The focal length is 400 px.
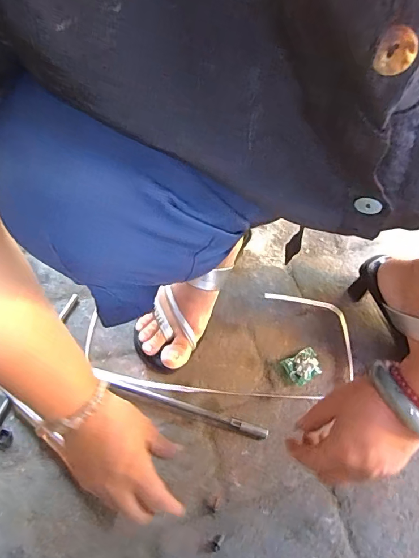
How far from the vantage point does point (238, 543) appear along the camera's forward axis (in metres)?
0.408

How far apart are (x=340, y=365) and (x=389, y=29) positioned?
480mm

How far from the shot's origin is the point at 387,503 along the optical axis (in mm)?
444

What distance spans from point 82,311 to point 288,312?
291mm

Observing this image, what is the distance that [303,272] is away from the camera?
0.628 meters

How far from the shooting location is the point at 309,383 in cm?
51.8

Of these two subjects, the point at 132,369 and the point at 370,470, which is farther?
the point at 132,369

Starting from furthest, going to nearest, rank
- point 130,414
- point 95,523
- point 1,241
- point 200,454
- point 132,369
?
1. point 132,369
2. point 200,454
3. point 95,523
4. point 130,414
5. point 1,241

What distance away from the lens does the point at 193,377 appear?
51.1cm

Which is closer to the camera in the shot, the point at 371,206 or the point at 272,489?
the point at 371,206

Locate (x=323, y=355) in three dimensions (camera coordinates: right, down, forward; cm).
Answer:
(15.4, 10.4, 54.1)

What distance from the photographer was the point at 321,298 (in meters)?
0.602

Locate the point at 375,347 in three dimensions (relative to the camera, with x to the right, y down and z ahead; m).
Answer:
(0.231, 0.095, 0.555)

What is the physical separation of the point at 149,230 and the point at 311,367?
382 mm

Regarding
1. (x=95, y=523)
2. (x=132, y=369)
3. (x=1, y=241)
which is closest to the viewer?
(x=1, y=241)

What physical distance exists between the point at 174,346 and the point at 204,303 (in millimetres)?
67

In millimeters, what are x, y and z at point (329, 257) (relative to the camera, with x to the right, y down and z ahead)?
(196, -35, 655)

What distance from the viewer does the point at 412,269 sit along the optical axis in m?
0.507

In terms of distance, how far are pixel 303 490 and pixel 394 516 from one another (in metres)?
0.101

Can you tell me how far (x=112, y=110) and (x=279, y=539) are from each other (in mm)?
441

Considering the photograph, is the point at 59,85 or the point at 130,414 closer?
the point at 59,85

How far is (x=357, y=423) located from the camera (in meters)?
0.312

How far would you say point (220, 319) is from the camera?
0.557 m
